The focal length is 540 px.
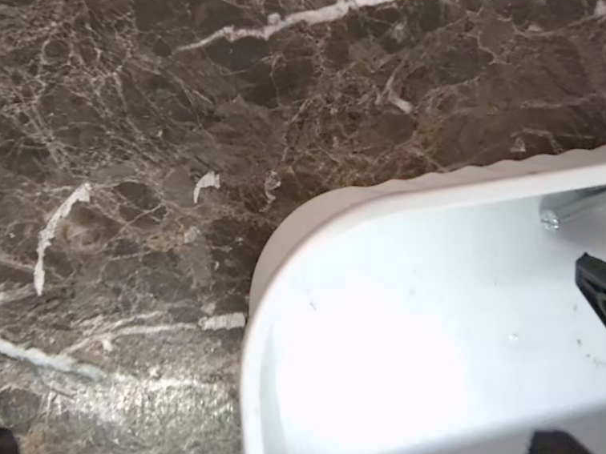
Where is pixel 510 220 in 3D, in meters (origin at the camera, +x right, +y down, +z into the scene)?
(0.085, -0.004, 0.230)

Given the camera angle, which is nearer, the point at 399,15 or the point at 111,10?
the point at 111,10

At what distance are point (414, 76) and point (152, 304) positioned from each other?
0.425ft

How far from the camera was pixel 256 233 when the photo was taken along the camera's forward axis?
0.21m

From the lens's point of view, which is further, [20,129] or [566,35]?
[566,35]

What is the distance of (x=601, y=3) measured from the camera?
0.718ft

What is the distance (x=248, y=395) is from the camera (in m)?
0.15

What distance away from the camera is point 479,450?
25.4 cm

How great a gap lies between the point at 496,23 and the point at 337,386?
0.494 feet

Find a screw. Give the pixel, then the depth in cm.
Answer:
(575, 206), 23.5 cm

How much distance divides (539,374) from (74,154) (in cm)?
21.2

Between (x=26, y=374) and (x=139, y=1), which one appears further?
(x=26, y=374)

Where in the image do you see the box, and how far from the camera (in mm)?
(399,381), 236 mm

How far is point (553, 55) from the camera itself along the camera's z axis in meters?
0.22

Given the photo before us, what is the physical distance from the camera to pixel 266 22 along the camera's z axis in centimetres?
19.0

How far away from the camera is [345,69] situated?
7.92 inches

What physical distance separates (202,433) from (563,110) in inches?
7.54

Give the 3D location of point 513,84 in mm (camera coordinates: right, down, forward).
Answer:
(85, -55, 218)

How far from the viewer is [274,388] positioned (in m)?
0.22
